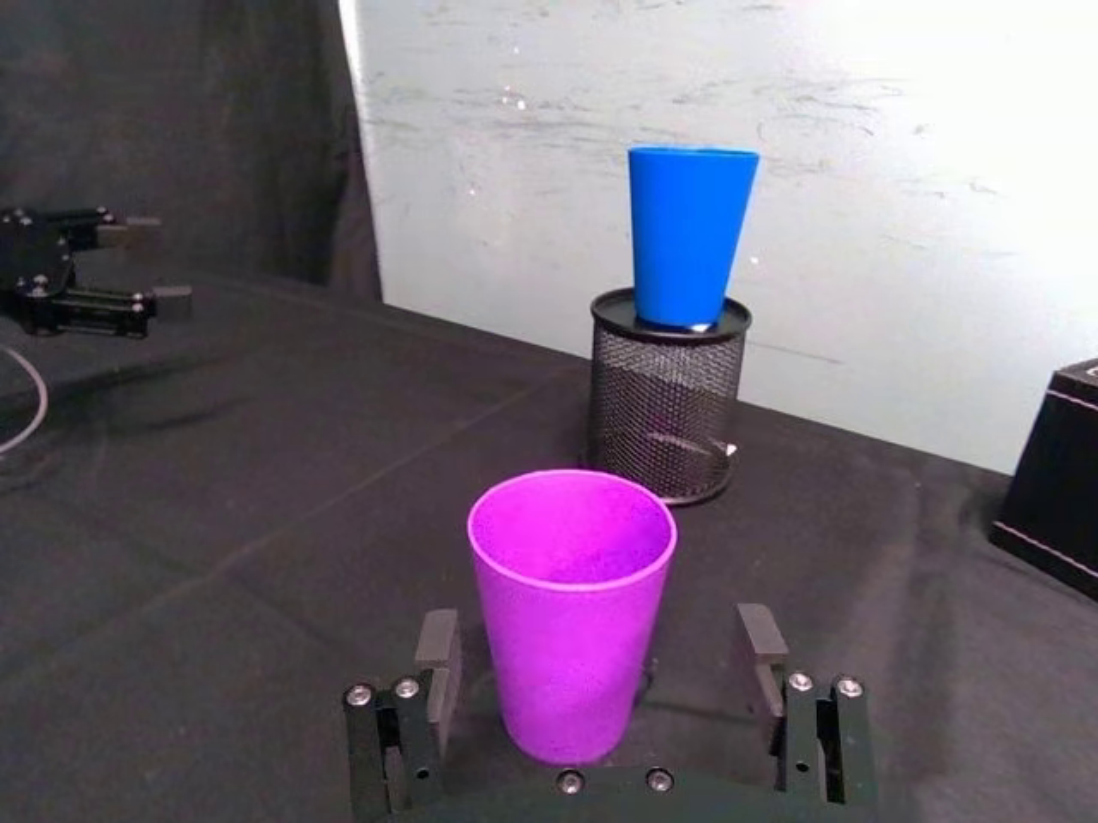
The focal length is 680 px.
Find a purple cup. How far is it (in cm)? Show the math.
Position in the image: (573, 547)
Edges: (560, 471), (612, 747)
Span in the image = sqrt((612 - 560)^2 + (747 - 471)^2) = 281 px
True span ≈ 9.4 cm
Depth = focal length * true span / span in the image = 680 * 9.4 / 281 = 22.7 cm
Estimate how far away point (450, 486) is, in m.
0.376
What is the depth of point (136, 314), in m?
0.354
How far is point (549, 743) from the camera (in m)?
0.216
